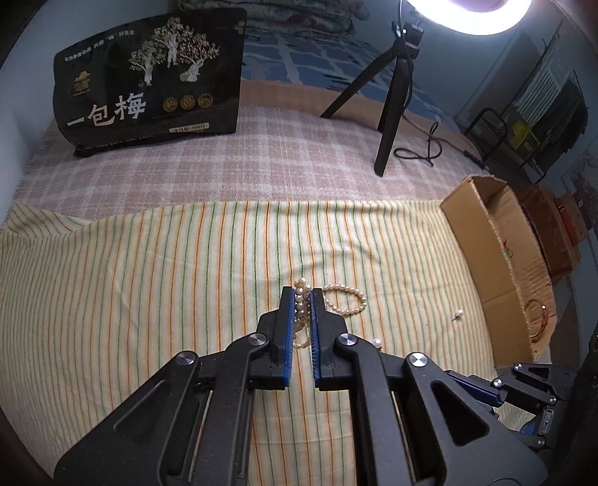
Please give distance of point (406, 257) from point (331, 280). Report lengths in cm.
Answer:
9.0 cm
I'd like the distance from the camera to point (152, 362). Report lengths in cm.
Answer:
12.1 cm
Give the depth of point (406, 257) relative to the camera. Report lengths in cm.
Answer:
21.9 cm
